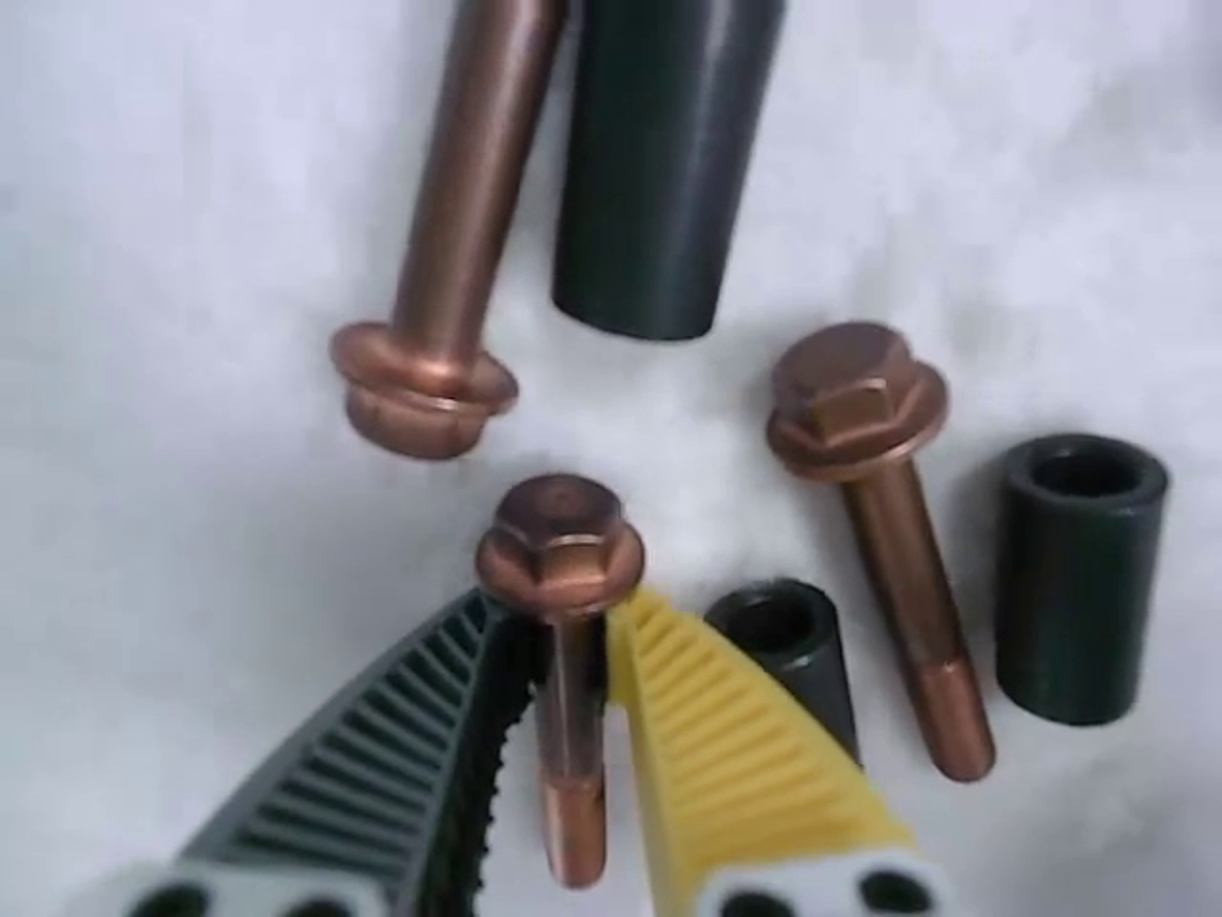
Operator: If arms enter from the left and right edges of the photo and the nearer arm always does the grasp, should the left arm take the loose bolt at pixel x=869, y=497?
Robot: No
Operator: If the arm picks up the loose bolt at pixel x=869, y=497 and sets it down on the copper bolt at pixel x=558, y=541, is its sideways motion in the image rightward?
Robot: No
